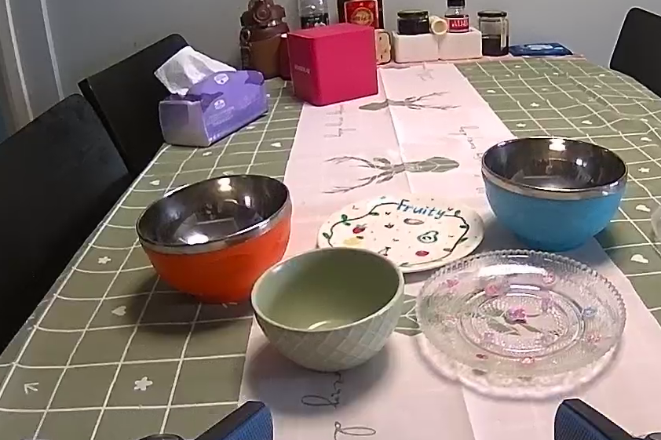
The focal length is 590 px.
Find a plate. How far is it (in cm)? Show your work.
Pixel: (512, 322)
Endpoints: (419, 323), (624, 323)
Size in pixels = 624 - 419 = 205 px
Real size: about 14.7 cm
Distance = focal length * real size / size in pixels = 590 * 14.7 / 205 = 42.3 cm
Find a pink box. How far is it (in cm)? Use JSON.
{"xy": [333, 60], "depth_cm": 89.6}
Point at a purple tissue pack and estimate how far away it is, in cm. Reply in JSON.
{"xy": [224, 103], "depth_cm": 79.9}
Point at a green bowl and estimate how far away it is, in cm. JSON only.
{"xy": [329, 308], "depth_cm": 41.0}
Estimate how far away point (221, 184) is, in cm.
48.6
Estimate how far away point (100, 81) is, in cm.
77.2
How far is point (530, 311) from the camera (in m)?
0.42
